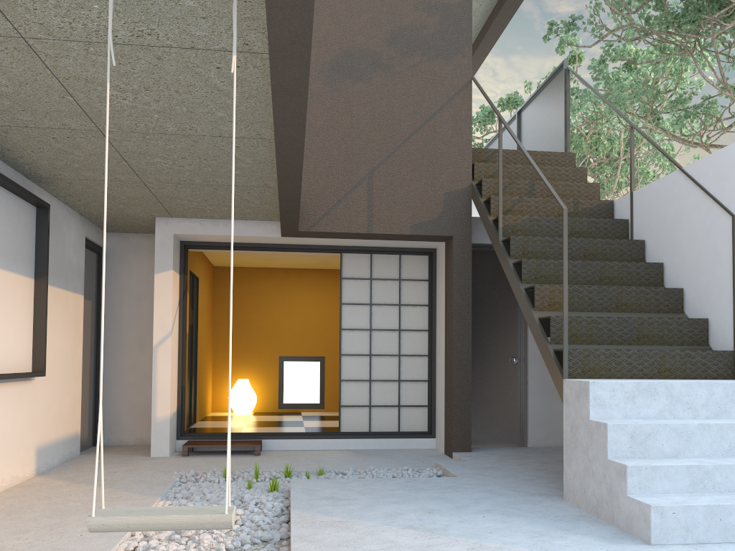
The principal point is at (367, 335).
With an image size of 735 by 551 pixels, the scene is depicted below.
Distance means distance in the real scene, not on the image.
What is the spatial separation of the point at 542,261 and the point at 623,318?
29.9 inches

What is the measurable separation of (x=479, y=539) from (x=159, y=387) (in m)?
3.71

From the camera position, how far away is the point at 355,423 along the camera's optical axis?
6437 mm

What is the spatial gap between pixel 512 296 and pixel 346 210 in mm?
1895

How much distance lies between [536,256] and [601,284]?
53cm

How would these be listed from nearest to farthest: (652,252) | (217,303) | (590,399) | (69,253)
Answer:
(590,399) → (652,252) → (69,253) → (217,303)

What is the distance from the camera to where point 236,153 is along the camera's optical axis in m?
3.97

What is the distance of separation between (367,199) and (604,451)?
327 centimetres

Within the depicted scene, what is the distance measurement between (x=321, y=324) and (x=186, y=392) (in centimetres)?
282

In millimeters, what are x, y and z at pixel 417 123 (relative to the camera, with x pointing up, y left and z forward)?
(1945, -458, 5823)

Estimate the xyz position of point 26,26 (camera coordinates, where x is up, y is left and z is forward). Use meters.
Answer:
(1.20, 1.32, 2.46)

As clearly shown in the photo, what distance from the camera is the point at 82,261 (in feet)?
19.0

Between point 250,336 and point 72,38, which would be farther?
point 250,336

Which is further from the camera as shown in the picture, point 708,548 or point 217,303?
point 217,303

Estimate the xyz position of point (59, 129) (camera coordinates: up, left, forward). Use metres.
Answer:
(1.16, 1.74, 3.58)

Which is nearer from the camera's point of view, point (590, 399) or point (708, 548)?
point (708, 548)

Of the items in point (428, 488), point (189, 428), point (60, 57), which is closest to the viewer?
point (60, 57)

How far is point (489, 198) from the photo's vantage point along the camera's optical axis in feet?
17.9

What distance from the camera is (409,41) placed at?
5.84 meters

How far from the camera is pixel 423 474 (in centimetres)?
486

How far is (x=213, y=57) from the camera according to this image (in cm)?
270

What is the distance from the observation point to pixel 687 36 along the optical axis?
21.0 feet

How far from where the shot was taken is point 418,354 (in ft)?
21.5
